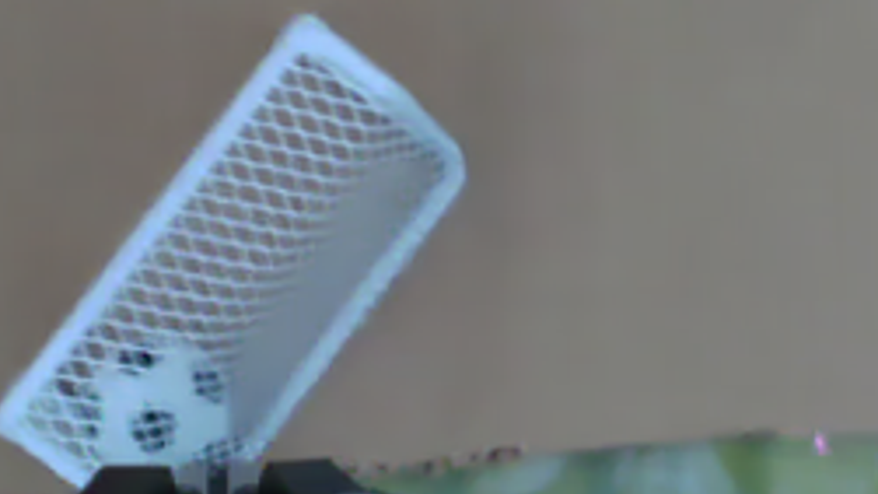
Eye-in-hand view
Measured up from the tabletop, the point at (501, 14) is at 0.0 cm.
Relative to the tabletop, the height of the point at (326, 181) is 1.7 cm.
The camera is 40.7 cm above the tabletop.
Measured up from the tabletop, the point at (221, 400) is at 1.6 cm.
